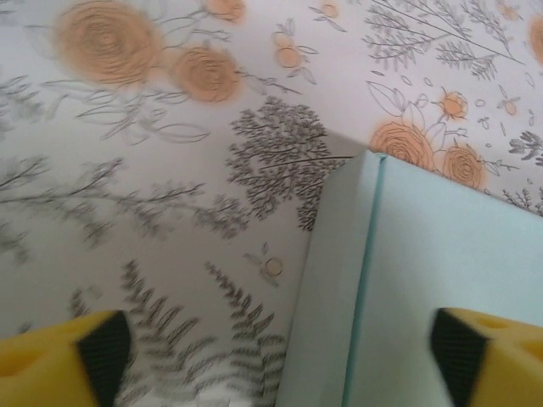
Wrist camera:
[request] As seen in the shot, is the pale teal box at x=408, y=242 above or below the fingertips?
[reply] Above
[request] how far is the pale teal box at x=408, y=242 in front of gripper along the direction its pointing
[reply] 2.7 cm
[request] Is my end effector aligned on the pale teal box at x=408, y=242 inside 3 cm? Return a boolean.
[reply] False
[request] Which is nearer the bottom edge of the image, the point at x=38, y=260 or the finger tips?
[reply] The finger tips
